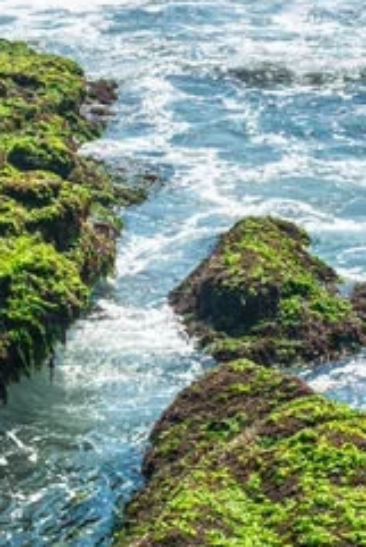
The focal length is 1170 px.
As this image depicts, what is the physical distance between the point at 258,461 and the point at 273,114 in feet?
60.3

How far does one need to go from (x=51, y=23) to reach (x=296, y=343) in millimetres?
23018

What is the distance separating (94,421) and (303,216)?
8907 mm

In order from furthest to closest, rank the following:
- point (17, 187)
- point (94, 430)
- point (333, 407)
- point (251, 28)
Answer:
point (251, 28) > point (17, 187) > point (94, 430) > point (333, 407)

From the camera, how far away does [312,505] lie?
11106 mm

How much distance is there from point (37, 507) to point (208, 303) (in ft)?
19.3

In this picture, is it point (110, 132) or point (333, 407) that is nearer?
point (333, 407)

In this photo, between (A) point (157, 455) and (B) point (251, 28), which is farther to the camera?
(B) point (251, 28)

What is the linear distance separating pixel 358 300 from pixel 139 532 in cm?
798

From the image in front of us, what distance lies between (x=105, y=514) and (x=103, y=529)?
361mm

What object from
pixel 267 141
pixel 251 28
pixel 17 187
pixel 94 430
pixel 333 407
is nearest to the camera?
pixel 333 407

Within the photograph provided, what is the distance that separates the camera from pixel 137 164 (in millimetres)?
26099

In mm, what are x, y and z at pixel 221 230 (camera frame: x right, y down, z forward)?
(744, -821, 22498)

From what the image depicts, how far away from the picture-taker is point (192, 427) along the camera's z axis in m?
14.3

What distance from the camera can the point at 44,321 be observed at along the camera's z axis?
1681 cm

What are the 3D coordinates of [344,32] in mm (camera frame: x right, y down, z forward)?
(5116, -7608, 37309)

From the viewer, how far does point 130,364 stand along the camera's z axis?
57.2ft

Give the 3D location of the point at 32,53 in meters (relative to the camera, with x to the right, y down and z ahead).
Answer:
(-3.76, -5.52, 30.06)

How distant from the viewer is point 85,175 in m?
23.7

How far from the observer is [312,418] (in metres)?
12.9

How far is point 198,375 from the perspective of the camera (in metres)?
17.1

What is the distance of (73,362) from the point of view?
57.2 ft
